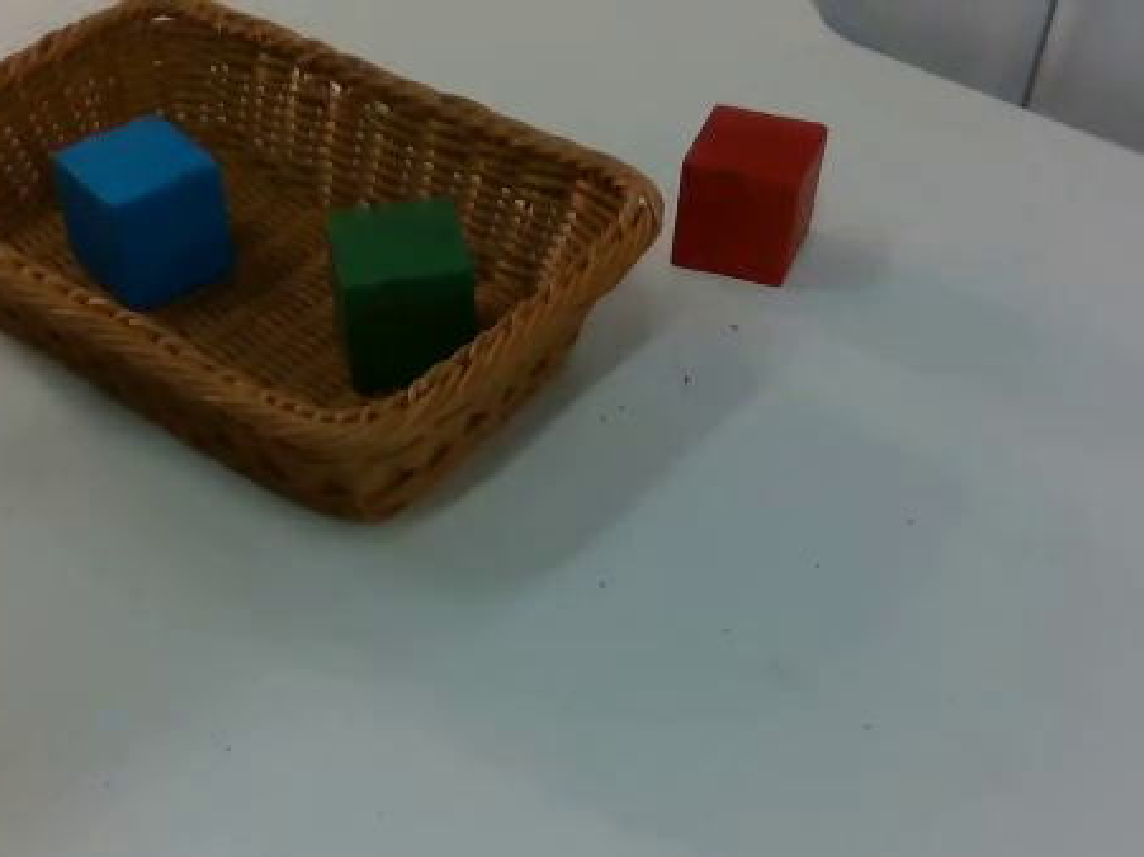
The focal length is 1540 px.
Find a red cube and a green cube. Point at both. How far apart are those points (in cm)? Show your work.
Red cube: at (749, 178), depth ≈ 62.1 cm
Green cube: at (404, 272), depth ≈ 55.7 cm
Gap in the image plane ≈ 14.7 cm
Depth gap = 62.1 − 55.7 = 6.4 cm
Distance = √(gap in the image plane² + depth gap²) = √(14.7² + 6.4²) = 16.0 cm
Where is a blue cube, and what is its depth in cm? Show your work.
Location: (140, 188)
Edges: (118, 127), (174, 295)
Span in the image = √((174 − 118)² + (295 − 127)²) = 177 px
Physical span ≈ 6.9 cm
Distance = focal length × physical span / span in the image = 1540 × 6.9 / 177 = 60.0 cm
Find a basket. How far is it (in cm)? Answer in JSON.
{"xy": [315, 133], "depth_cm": 67.1}
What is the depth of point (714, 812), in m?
0.475
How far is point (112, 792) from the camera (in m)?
0.485
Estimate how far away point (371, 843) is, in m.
0.470
